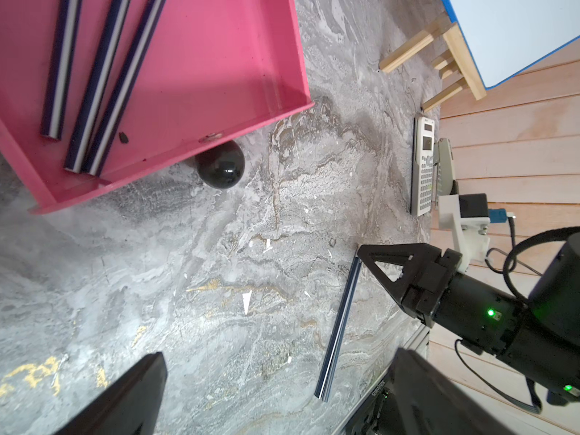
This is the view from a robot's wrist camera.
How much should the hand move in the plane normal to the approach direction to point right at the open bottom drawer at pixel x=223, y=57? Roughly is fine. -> 4cm left, then 11cm up.
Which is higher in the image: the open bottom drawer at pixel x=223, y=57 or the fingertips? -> The open bottom drawer at pixel x=223, y=57.
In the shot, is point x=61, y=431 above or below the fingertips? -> Below.
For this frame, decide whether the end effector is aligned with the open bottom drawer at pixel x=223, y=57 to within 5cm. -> No.
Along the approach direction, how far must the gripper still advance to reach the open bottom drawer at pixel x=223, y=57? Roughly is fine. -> 13cm.
